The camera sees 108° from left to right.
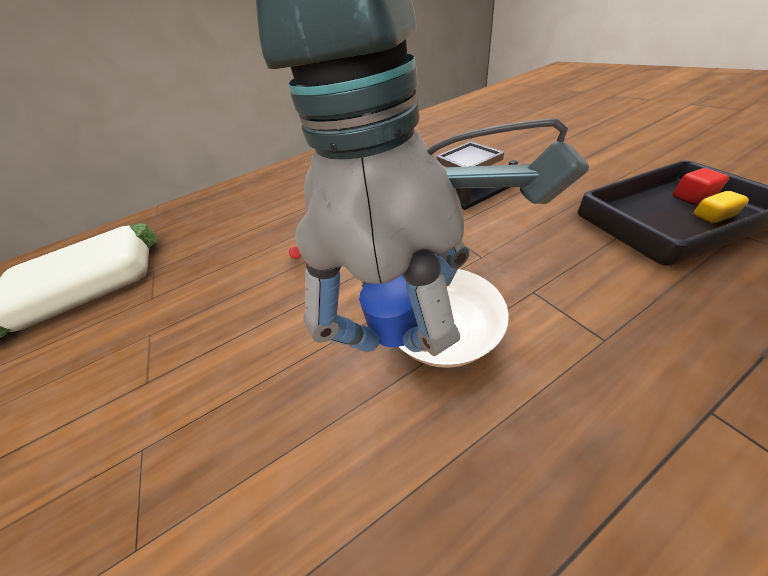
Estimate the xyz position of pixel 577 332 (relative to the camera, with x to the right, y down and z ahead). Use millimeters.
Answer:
(288, 66, 416)

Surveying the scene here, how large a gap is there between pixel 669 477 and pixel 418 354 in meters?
0.290

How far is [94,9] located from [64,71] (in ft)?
1.755

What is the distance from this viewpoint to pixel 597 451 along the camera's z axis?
31.3 cm

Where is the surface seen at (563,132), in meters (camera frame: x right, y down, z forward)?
(0.080, -0.070, 0.125)

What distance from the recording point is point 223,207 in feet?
2.956

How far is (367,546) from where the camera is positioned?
288mm

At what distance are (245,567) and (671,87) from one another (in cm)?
173.3

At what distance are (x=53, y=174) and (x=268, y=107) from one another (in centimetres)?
203.8

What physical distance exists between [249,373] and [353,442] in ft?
0.695

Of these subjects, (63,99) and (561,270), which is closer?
(561,270)

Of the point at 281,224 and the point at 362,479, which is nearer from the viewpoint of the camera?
the point at 362,479

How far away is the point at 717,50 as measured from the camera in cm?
185.5

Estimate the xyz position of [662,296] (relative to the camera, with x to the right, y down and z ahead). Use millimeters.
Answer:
(434, 13, 435)

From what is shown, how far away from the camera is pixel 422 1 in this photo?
126.57 inches

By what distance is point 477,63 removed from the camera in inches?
156.94

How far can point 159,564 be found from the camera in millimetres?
304

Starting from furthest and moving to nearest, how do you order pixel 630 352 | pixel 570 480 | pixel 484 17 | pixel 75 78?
1. pixel 484 17
2. pixel 75 78
3. pixel 630 352
4. pixel 570 480

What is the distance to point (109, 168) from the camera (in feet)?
8.824

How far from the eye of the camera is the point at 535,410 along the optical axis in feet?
1.154

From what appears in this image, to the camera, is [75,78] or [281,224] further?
[75,78]

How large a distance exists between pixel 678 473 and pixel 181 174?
154.77 inches

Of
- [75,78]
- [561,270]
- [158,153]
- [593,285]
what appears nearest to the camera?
[593,285]
